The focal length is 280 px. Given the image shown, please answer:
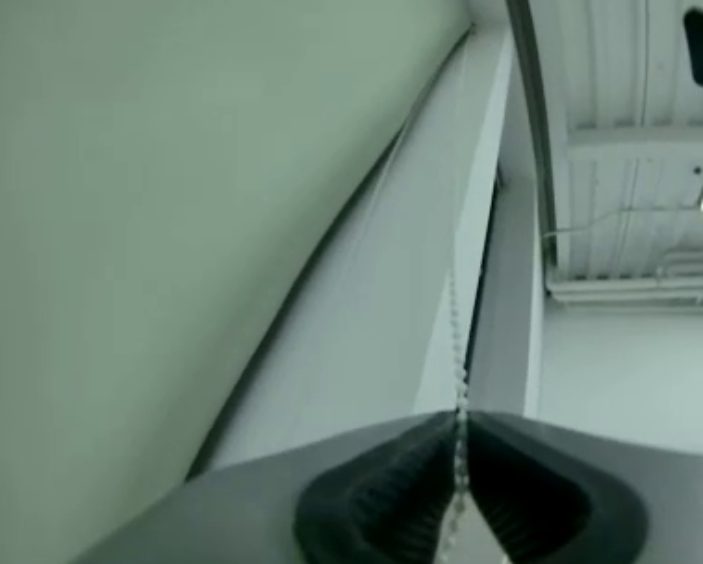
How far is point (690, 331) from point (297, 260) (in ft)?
9.08

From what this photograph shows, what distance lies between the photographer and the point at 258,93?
0.28 m

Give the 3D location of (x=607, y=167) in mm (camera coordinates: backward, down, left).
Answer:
(-1105, -706, -1452)

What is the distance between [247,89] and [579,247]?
2373 mm

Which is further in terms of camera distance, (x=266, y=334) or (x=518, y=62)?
(x=518, y=62)

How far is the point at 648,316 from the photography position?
4.597ft

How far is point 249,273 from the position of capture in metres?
0.31

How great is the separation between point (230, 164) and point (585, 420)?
237.9cm

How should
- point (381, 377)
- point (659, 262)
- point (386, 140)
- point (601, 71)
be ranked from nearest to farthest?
point (381, 377) < point (386, 140) < point (601, 71) < point (659, 262)

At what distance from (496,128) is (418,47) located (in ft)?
0.96

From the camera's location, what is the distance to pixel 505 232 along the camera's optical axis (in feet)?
3.68

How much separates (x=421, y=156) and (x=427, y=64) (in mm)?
373

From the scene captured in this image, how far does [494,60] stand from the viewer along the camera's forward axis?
0.50 meters

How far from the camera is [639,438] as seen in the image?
1.10m

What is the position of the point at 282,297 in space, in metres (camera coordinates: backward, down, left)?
(-0.339, 0.018, 0.080)

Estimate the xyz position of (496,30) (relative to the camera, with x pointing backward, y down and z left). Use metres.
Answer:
(-0.661, -0.873, -0.416)

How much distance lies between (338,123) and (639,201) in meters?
2.01

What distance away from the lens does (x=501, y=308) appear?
37.37 inches

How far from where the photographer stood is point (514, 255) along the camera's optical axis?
103.5 cm

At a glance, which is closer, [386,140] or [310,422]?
[310,422]

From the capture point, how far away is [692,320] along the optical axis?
3.664 feet

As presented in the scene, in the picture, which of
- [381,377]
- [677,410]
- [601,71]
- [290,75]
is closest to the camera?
[381,377]

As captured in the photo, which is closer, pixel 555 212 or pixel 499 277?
pixel 499 277
